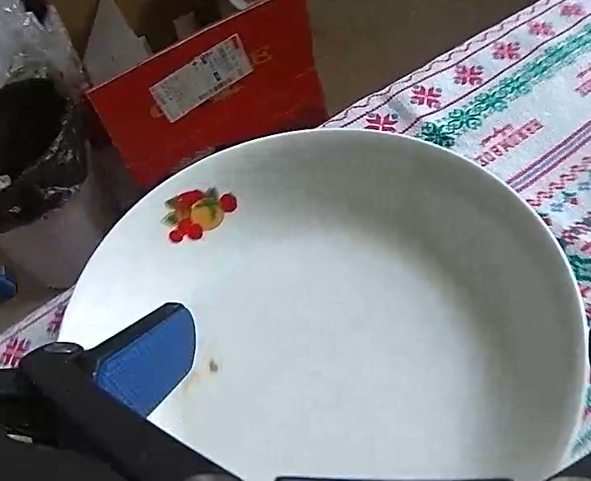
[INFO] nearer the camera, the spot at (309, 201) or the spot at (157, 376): the spot at (157, 376)
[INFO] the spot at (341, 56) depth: 119.2 cm
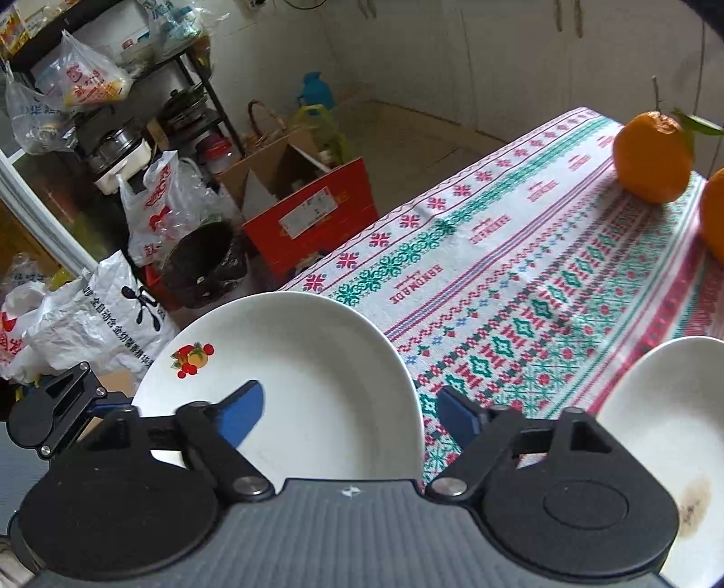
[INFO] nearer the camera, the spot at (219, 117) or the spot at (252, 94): the spot at (219, 117)
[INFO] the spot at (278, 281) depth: 82.0 cm
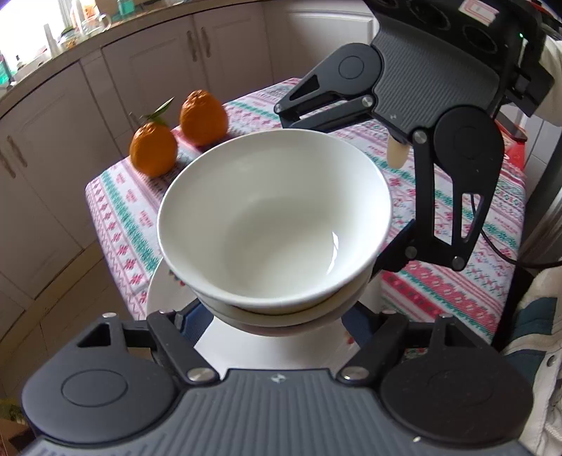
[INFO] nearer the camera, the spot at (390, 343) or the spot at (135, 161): the spot at (390, 343)
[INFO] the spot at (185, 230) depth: 12.2 cm
